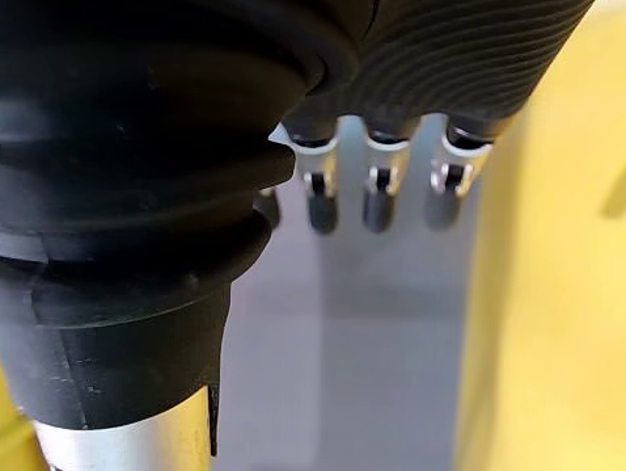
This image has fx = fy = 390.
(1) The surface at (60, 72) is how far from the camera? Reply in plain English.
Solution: That's 4.3 cm.
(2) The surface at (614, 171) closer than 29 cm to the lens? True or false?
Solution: True.
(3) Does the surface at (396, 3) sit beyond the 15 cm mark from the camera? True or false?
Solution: False.
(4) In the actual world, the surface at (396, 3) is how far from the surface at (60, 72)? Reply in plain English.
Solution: Somewhere around 4.8 cm.
